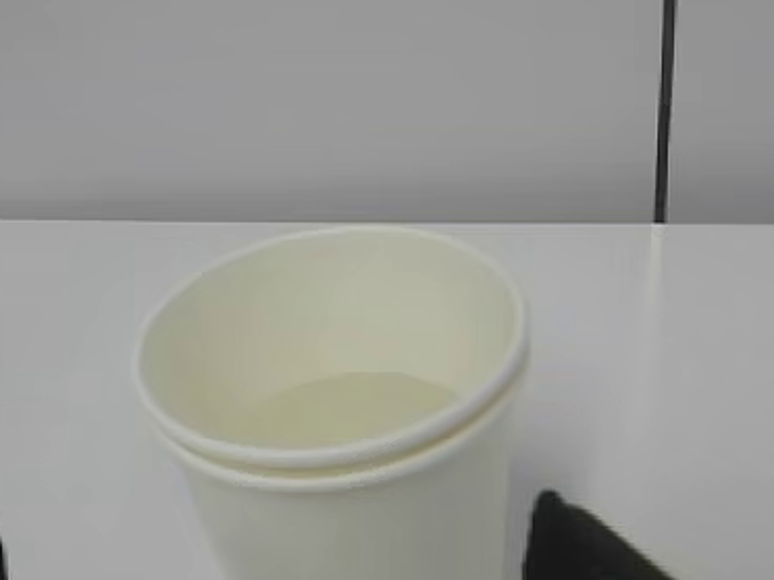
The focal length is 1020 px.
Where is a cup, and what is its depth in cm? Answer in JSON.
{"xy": [331, 379], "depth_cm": 22.9}
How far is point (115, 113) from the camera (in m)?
0.427
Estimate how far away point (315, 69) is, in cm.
38.6
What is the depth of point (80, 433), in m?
0.325
